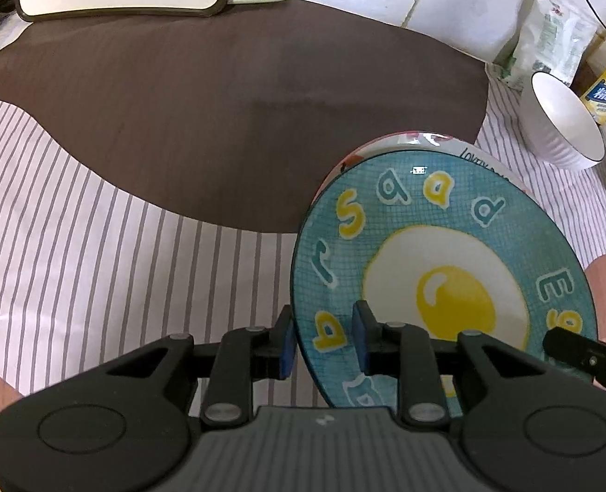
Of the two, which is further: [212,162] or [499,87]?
[499,87]

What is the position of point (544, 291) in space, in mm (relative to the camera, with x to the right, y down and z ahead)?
(149, 30, 176)

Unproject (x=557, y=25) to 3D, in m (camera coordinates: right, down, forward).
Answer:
(0.291, -0.254, 0.257)

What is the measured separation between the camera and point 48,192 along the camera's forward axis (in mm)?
192

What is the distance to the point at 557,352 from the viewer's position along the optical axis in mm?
151

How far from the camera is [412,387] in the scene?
6.8 cm

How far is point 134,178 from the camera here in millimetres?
209

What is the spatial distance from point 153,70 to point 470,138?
0.288m

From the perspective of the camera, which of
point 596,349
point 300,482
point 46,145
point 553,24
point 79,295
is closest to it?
point 300,482

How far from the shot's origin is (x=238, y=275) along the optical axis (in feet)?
0.661

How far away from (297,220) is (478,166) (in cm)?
12.2

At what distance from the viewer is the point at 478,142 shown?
0.285 metres

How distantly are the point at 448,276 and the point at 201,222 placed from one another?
0.150 metres

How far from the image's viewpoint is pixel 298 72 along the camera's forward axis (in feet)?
0.888

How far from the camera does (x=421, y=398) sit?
0.208 ft

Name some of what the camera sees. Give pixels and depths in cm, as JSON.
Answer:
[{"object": "blue egg plate", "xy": [440, 270], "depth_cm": 18.6}]

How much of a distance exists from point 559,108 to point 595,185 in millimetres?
117

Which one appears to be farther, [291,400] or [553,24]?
[553,24]
